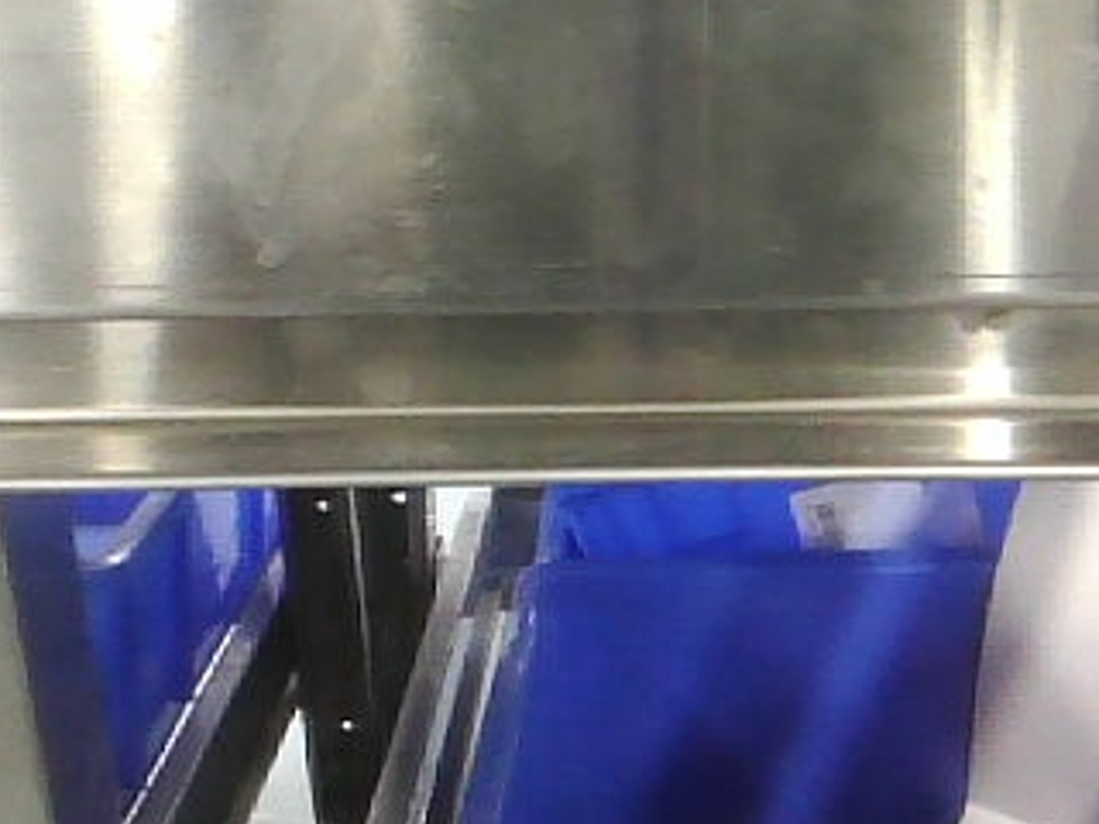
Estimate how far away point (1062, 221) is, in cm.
27.2
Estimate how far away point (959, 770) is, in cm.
89.9
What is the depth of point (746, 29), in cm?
26.5
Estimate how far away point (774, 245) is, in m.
0.27
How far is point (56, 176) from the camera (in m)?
0.27
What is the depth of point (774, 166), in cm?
27.0
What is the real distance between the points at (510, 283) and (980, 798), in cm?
70.8
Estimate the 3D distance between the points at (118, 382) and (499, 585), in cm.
111.1
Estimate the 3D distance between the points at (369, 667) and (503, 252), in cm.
102.8
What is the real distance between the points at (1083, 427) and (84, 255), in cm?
17.8
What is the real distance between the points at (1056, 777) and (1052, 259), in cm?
66.1
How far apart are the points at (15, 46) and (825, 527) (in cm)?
71.4
